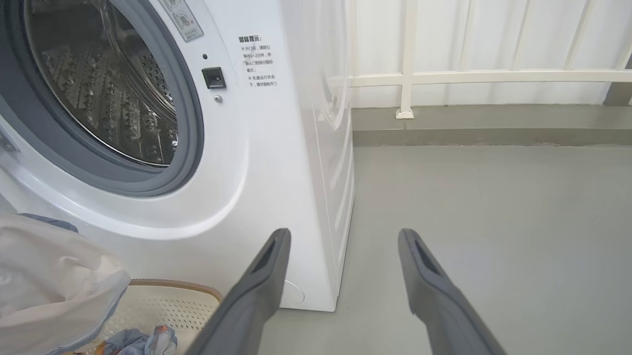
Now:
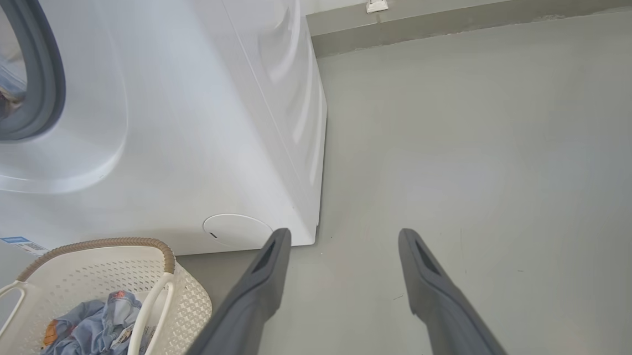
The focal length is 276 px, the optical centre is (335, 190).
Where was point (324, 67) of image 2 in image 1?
[357, 155]
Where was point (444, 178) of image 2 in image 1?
[448, 272]
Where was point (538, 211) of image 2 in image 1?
[524, 315]
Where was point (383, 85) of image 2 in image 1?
[403, 181]
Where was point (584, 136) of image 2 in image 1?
[568, 254]
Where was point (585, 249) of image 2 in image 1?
[561, 354]
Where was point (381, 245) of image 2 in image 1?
[390, 323]
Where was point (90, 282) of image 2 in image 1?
[137, 312]
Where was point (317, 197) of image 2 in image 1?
[340, 272]
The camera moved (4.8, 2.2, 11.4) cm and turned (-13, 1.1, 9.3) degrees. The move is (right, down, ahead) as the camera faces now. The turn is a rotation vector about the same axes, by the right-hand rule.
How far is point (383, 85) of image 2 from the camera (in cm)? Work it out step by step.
In image 1: (403, 181)
Lens distortion: small
Without the rotation = (403, 181) rotated by (13, -1.1, -9.3) degrees = (392, 106)
Disparity in y = 106 - 85 = 21 px
Pixels from centre = 106 - 190 = -84 px
Depth = (focal length * move down - pixels from centre * move ahead) / disparity = (276 * 2.2 - (-84) * 11.4) / 21 = (607.2 - (-957.6)) / 21 = 1564.8 / 21 = 74.5 cm
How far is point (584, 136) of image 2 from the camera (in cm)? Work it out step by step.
In image 1: (568, 254)
Lens distortion: too large to triangulate
Depth by eye ≈ 48.6 cm
